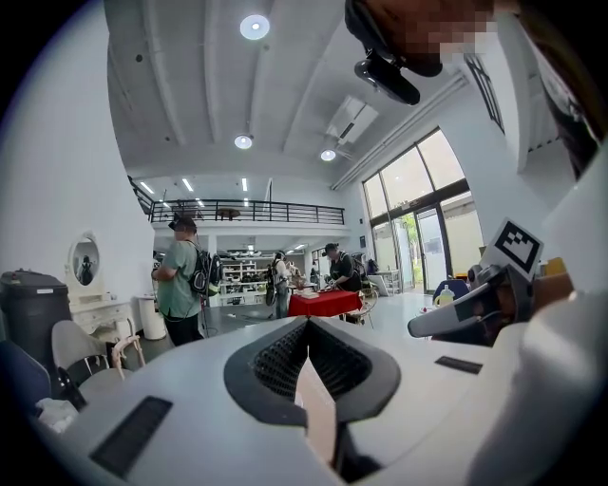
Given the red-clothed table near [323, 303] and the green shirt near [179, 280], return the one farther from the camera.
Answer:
red-clothed table
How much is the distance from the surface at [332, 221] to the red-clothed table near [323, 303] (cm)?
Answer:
477
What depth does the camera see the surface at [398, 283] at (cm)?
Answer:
408
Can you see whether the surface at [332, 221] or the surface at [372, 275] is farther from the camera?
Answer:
surface at [332, 221]
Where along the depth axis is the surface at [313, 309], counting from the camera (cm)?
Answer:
149
